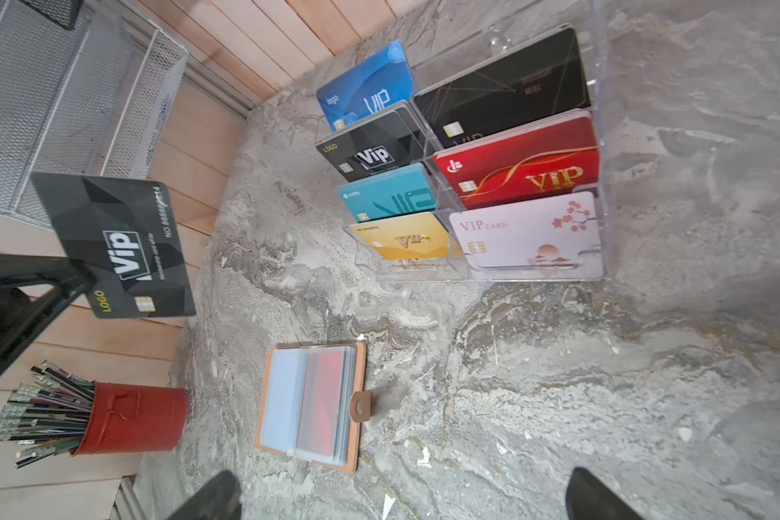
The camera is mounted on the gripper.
**Question:** remaining end effector advance to the black Vip card near column 119, row 245?
A: 11.2 centimetres B: 18.2 centimetres
**Answer:** A

**Question:** If I want the fingers aimed exactly at the black Vip card near column 119, row 245, how do I shift them without going forward?
A: right 14.8 centimetres / down 2.9 centimetres B: right 14.8 centimetres / up 2.9 centimetres C: left 14.8 centimetres / down 2.9 centimetres D: left 14.8 centimetres / up 2.9 centimetres
**Answer:** D

**Question:** Tell me how much farther the gripper must advance to line up with the dark red card near column 320, row 397.
A: 18.3 centimetres B: 5.2 centimetres C: 2.8 centimetres D: 9.8 centimetres
**Answer:** A

**Question:** In order to align with the dark red card near column 320, row 397, should the arm translate left or right?
A: left B: right
**Answer:** A

